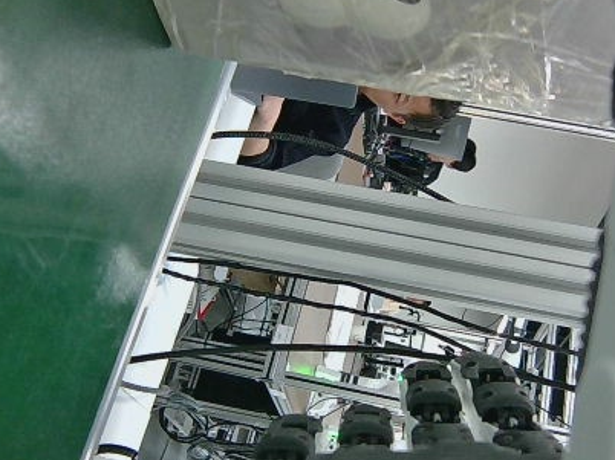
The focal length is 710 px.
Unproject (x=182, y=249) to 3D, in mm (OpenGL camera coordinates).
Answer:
(-81, -13, -474)

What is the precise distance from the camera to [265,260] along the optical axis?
460mm

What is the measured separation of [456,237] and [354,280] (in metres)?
0.070

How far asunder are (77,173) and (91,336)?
63mm

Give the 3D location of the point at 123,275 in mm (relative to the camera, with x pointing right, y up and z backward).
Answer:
(-68, -17, -269)

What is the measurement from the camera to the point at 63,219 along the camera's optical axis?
0.714 feet

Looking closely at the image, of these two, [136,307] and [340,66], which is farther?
[136,307]

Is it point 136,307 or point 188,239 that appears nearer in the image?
point 136,307

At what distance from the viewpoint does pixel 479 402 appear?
20.1 centimetres

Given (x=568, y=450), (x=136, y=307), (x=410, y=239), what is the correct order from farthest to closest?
(x=410, y=239) > (x=136, y=307) > (x=568, y=450)

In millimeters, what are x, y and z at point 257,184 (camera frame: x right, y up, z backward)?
(-32, 30, -471)

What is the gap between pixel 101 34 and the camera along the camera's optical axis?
0.213 m

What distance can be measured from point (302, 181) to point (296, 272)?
61 mm

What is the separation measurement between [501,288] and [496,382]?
0.221 meters

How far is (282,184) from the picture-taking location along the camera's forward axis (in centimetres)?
47.0

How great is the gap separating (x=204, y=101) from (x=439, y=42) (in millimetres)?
128

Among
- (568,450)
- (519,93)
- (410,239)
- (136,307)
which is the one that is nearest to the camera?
(568,450)

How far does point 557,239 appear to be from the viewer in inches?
17.00

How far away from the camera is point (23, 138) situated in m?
0.187

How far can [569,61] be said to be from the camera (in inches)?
8.25

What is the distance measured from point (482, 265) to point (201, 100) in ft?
0.689

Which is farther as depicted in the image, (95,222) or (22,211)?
(95,222)

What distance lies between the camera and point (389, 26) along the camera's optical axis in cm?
22.0
